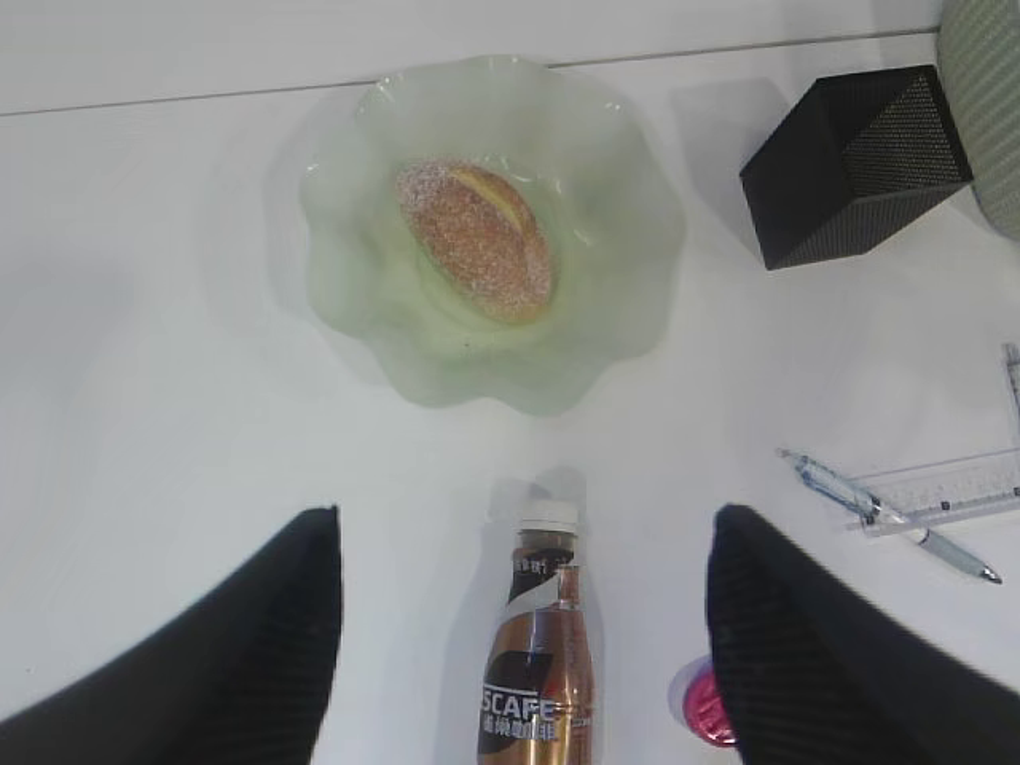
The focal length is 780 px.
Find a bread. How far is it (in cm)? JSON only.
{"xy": [469, 219], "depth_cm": 42.8}
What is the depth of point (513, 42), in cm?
53.1
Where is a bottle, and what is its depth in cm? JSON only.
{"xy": [539, 681], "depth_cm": 38.6}
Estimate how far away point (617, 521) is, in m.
0.462
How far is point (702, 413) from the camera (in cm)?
48.4
